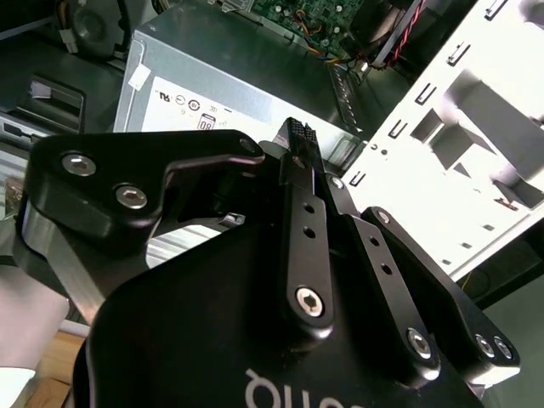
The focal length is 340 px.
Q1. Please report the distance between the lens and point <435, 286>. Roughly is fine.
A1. roughly 103 mm

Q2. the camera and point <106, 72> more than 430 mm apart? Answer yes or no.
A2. no

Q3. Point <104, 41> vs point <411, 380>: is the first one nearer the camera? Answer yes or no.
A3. no

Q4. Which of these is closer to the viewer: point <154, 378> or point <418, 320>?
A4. point <154, 378>

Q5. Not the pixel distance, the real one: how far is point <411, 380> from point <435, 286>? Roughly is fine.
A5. roughly 42 mm

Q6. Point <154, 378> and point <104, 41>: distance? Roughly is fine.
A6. roughly 352 mm

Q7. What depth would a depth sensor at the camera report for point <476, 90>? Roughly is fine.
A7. roughly 329 mm

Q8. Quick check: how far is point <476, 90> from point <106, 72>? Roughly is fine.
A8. roughly 361 mm

